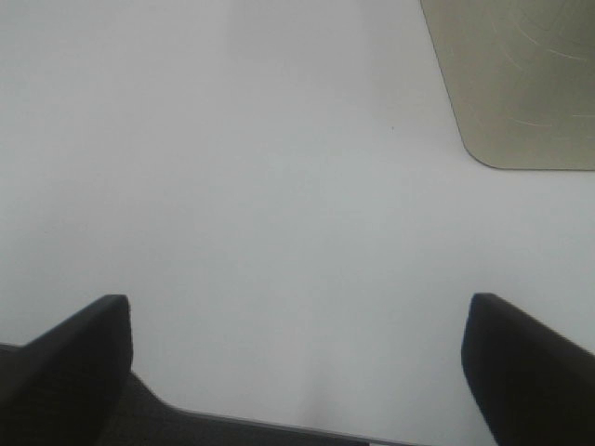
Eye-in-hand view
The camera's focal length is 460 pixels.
Input: Is the distance from the camera to the bare white table at pixel (279,166) greater than the distance to the beige box at pixel (522,75)? Answer yes or no.
Output: yes
Input: Is the distance from the camera to point (293,163) greater than the distance to point (202,318)? Answer yes or no.
Output: yes
Input: Depth to point (64,144), please. A rough figure will do. Don't use digits.
Output: sixteen inches
Input: From the camera, how far is point (336,133)? A rough figure will do. Don't use digits.
Output: seventeen inches
Input: At what distance from the camera does point (474,70) appear? A rough figure will do. Don't use digits.
Output: sixteen inches
Input: Estimate the camera's range to point (126,139). A rough figure will do. Don't use digits.
Output: sixteen inches
Input: depth from camera for point (358,111)
A rough figure will do. Don't use digits.
Output: eighteen inches
Input: In three-dimensional space, how far apart are the bare white table at pixel (279,166) and the beige box at pixel (522,75)? A rough figure will do. Don't use digits.
Output: eight inches
